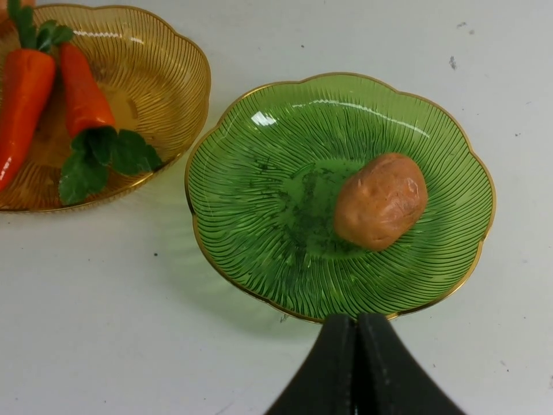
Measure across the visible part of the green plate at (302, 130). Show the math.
True size ≈ 24.7 cm
Edges: (190, 205), (493, 187)
Size in pixels = √((493 − 190)² + (205 − 187)²) = 304 px
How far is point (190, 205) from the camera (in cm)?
40.3
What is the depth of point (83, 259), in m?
0.416
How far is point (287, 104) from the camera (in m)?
0.486
